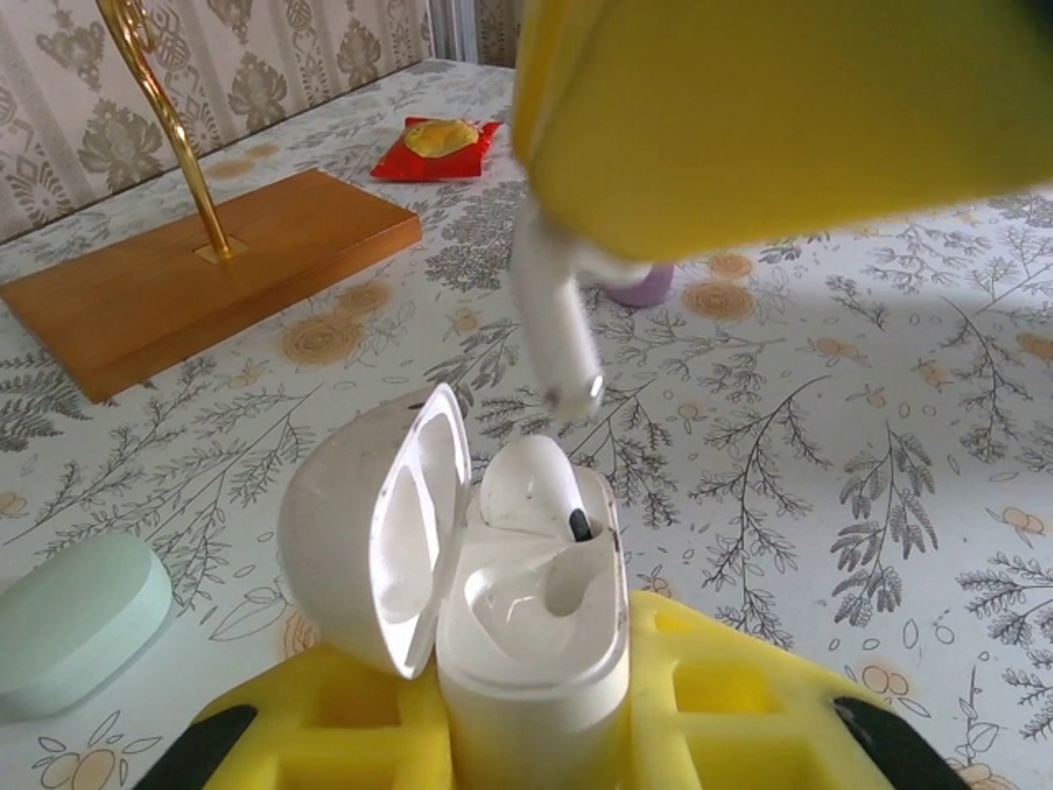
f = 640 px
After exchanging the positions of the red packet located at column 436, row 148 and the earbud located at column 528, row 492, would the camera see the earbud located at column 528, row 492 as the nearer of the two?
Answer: no
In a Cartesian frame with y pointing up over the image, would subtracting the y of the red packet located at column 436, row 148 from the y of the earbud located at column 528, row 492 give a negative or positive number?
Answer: negative
